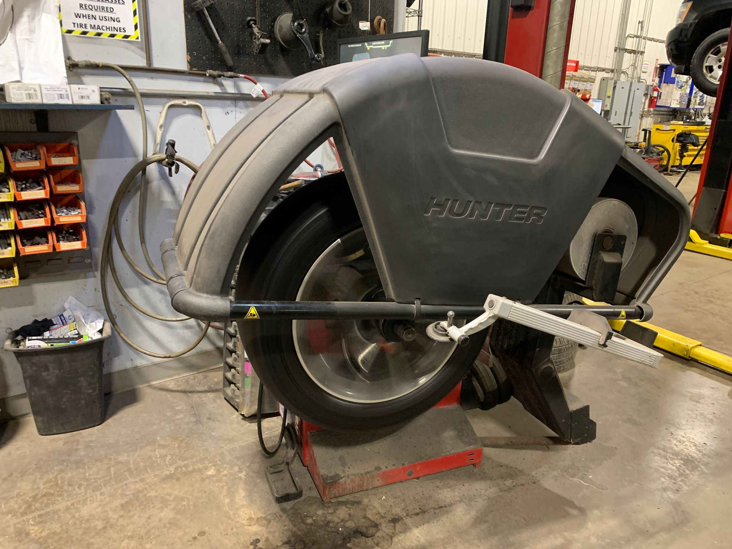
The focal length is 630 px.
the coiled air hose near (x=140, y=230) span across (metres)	0.45
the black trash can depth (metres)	2.46
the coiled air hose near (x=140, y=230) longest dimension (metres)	1.17
